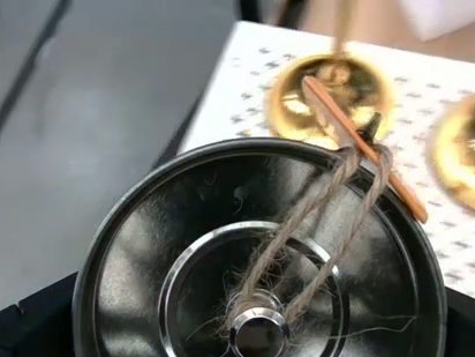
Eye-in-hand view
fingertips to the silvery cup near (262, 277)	2.5 centimetres.
